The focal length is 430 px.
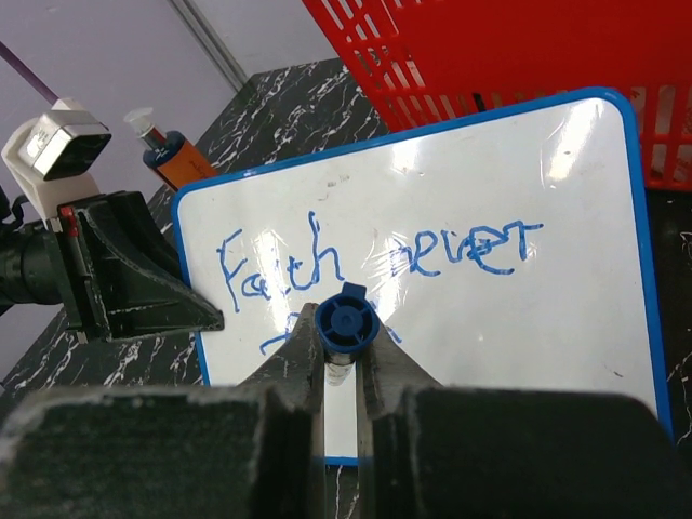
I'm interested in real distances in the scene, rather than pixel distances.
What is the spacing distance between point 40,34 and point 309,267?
0.65 meters

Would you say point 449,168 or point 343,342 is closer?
point 343,342

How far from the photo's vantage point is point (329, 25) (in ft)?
1.10

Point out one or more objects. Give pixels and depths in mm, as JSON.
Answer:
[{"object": "marker", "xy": [346, 321], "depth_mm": 96}]

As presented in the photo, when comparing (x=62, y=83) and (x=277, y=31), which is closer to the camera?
(x=62, y=83)

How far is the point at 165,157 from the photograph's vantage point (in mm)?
477

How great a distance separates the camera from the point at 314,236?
11.05 inches

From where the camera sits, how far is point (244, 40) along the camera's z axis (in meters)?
0.81

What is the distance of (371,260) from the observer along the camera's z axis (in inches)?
10.56

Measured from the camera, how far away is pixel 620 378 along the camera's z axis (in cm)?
22.5

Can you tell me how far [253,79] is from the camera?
0.86 m

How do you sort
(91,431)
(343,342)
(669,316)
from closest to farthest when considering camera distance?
(91,431)
(343,342)
(669,316)

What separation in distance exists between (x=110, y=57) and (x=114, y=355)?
50.1 centimetres

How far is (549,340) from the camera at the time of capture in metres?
0.23

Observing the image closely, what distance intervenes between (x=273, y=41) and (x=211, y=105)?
0.18 meters

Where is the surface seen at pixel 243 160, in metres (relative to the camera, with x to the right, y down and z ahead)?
(-0.169, -0.164, 0.672)

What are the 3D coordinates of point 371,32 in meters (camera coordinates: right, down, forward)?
(0.016, -0.177, 0.321)

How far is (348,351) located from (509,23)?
0.26m
